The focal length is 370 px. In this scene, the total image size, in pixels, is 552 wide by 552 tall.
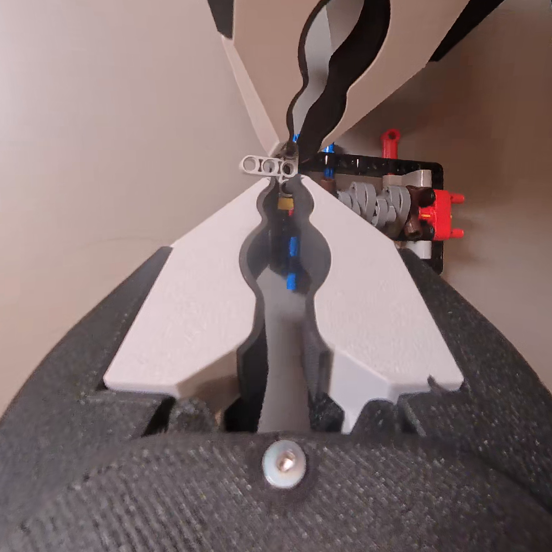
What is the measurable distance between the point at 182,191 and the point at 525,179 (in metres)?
0.193

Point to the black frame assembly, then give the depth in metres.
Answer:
(394,192), 0.151 metres

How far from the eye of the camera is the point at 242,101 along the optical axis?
0.525 ft

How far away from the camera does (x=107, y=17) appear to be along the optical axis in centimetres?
14.2

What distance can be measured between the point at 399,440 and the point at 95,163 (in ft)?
0.487

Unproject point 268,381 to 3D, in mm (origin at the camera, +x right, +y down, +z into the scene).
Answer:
(-3, 44, 177)

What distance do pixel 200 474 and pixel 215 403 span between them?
0.85 inches

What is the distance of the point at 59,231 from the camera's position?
0.149 metres

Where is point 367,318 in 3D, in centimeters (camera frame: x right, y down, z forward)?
(1.9, 0.8, 7.9)

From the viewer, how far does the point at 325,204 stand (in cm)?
11.1

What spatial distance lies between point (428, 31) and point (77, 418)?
4.68 inches

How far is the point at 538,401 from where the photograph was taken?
0.065 meters

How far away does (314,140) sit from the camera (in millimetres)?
130

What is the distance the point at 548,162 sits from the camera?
207 mm

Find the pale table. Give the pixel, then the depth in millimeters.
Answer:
(15, 106), 139 millimeters

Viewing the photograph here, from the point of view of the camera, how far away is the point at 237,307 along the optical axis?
0.081m
